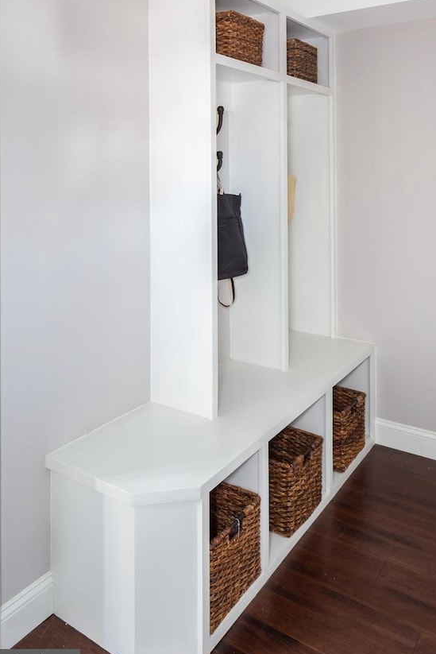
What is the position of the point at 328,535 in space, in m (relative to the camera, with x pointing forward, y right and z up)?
(2.46, 0.46, -0.86)

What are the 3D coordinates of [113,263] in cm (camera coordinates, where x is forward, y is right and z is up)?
(214, -38, 24)

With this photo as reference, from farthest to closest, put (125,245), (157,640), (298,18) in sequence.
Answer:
(298,18) > (125,245) > (157,640)

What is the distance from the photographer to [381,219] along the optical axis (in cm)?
310

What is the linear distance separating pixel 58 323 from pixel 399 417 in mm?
2034

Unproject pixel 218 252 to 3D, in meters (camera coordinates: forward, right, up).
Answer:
(2.42, 0.00, 0.31)

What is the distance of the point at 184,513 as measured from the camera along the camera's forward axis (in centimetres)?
176

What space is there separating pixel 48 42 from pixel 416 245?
2034 mm

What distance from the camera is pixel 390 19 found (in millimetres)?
2835

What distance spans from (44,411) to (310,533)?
4.10ft

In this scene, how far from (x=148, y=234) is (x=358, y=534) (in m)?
1.50

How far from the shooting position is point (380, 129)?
119 inches

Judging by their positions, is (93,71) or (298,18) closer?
(93,71)

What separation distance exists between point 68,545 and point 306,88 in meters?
2.26

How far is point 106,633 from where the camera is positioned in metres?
1.83

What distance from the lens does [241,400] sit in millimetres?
2436

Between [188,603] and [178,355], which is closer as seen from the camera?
[188,603]

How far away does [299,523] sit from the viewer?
240 centimetres

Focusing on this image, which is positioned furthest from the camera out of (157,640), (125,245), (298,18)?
(298,18)

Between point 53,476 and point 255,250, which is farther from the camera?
point 255,250

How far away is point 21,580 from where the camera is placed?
6.27ft

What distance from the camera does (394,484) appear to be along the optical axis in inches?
112

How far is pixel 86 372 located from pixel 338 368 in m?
1.28
